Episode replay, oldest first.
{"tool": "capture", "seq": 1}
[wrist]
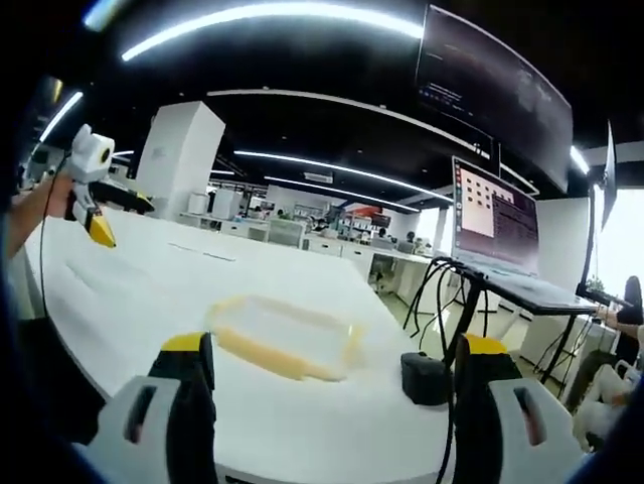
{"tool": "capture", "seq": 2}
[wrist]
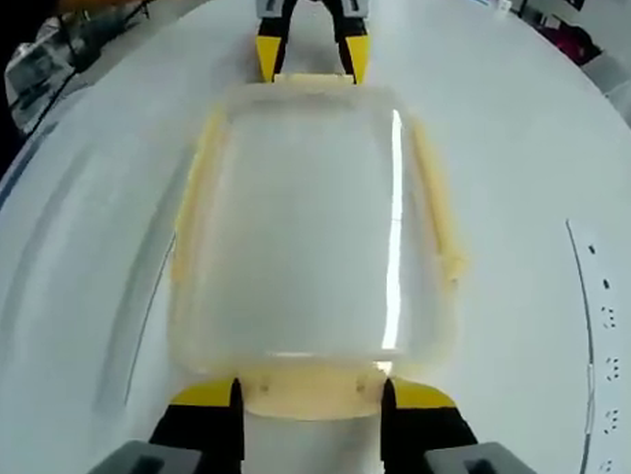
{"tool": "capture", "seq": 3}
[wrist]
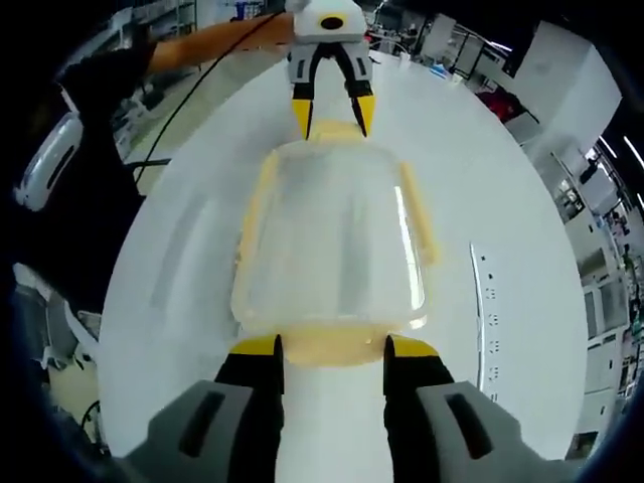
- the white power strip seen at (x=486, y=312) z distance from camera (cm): 24
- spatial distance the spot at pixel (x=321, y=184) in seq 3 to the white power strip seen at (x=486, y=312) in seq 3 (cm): 30
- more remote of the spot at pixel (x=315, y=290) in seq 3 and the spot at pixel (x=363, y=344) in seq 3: spot at pixel (x=315, y=290) in seq 3
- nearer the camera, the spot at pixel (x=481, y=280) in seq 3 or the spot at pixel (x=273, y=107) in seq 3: spot at pixel (x=481, y=280) in seq 3
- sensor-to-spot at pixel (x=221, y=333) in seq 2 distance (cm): 13
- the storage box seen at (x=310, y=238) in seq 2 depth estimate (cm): 16
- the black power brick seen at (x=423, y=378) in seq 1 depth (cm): 19
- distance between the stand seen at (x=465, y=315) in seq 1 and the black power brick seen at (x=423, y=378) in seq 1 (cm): 40
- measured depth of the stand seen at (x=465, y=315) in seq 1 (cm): 49
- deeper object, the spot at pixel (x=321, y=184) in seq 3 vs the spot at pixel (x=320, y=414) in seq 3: spot at pixel (x=321, y=184) in seq 3
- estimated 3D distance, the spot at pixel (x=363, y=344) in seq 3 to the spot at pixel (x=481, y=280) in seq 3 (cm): 26
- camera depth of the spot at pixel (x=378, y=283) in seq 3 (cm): 20
